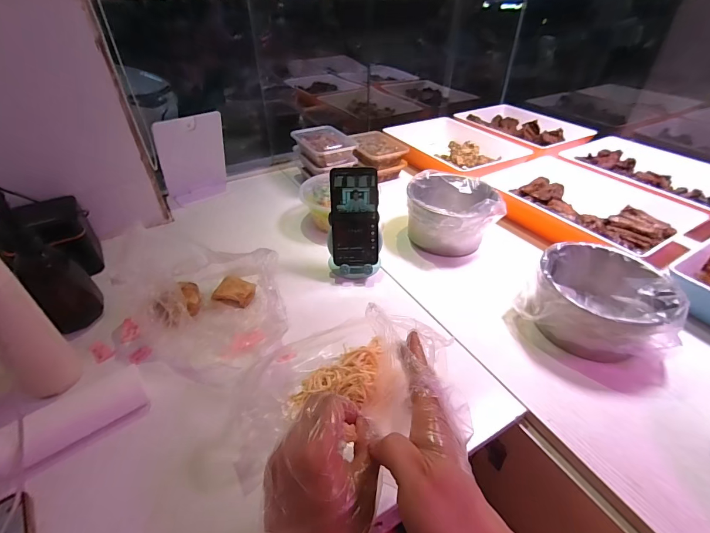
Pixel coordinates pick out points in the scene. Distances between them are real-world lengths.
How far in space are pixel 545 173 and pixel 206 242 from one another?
800 mm

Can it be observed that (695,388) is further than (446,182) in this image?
No

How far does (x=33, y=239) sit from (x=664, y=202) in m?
1.110

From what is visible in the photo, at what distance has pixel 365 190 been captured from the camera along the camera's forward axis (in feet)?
1.950

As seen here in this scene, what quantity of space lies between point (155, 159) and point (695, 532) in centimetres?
102.1

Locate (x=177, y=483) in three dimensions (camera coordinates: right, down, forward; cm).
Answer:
(-18.9, 23.1, 38.4)

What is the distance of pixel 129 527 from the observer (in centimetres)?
35.8

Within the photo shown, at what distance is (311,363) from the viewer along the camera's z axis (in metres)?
0.487

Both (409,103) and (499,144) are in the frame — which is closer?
(499,144)

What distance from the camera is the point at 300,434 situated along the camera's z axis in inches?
10.43

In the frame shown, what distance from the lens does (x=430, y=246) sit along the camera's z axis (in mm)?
705

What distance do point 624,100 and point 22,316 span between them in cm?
201.0

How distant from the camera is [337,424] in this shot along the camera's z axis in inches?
10.63

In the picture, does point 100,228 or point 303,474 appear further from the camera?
point 100,228

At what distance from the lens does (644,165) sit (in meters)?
0.968

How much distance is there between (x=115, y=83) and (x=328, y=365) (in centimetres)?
62.4

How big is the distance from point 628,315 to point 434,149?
0.757 meters

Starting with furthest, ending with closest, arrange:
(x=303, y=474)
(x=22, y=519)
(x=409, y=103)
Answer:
(x=409, y=103) → (x=22, y=519) → (x=303, y=474)

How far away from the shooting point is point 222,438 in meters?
0.418

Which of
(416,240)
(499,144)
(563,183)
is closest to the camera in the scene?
(416,240)

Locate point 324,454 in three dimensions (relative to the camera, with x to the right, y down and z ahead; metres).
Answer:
(-0.021, 0.133, 0.254)

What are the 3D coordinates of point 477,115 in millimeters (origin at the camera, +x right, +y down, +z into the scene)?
(415, -512, 1222)

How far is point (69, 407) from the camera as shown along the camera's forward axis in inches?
16.47
